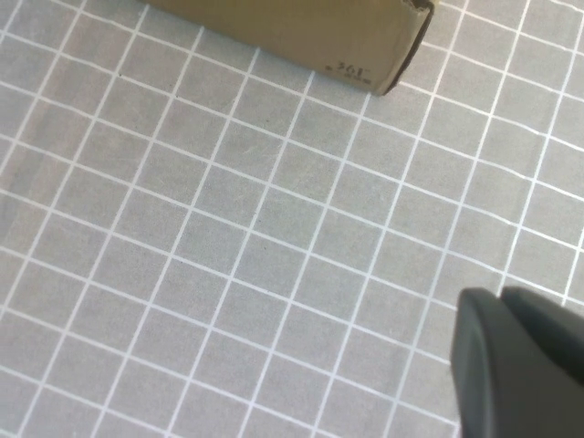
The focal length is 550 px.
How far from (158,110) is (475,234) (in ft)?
0.869

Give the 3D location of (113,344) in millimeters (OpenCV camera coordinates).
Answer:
(-123, 86, 399)

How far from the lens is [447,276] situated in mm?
417

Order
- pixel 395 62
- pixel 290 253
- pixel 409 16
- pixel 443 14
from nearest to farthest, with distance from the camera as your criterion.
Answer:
pixel 409 16 → pixel 395 62 → pixel 290 253 → pixel 443 14

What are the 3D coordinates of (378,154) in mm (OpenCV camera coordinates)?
(74, -56, 433)

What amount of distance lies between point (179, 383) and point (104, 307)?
3.09 inches

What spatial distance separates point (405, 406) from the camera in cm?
39.7

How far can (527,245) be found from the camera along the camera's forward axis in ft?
1.391

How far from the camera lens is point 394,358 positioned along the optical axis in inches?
15.90

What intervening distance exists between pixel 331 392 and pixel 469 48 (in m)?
0.296

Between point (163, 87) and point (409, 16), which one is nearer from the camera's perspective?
point (409, 16)

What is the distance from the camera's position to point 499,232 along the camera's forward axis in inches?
16.72

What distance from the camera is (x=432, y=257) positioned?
419mm

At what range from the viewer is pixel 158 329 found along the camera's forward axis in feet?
1.320

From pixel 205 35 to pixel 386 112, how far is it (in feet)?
0.521

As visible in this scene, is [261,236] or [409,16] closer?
[409,16]

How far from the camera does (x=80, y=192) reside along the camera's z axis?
1.376 feet

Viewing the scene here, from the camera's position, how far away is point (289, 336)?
405mm

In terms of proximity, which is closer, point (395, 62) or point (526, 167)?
point (395, 62)

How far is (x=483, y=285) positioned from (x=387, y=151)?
125 mm

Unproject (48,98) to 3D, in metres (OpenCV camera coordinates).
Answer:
(-0.184, -0.099, 0.432)

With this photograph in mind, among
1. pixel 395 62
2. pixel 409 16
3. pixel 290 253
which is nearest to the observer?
pixel 409 16

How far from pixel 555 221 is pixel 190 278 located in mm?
284
